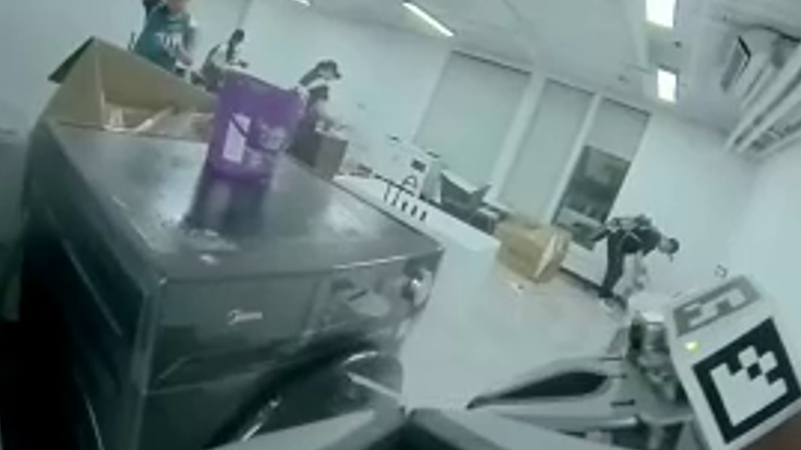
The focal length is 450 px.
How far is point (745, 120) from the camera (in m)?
3.667
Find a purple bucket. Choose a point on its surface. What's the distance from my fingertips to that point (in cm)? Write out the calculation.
Where the fingertips would meet: pixel (433, 390), depth ≈ 11.0 cm
Purple bucket: pixel (257, 117), depth ≈ 77.8 cm
Forward = object depth − fingertip depth = 77.8 − 11.0 = 66.8 cm
Right of the fingertips ≈ -26.6 cm
Down from the fingertips ≈ -17.1 cm
Straight-line distance = √(forward² + right² + down²) = √(66.8² + (-26.6)² + (-17.1)²) = 73.9 cm
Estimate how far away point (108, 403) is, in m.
0.459
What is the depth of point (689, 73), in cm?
400.7
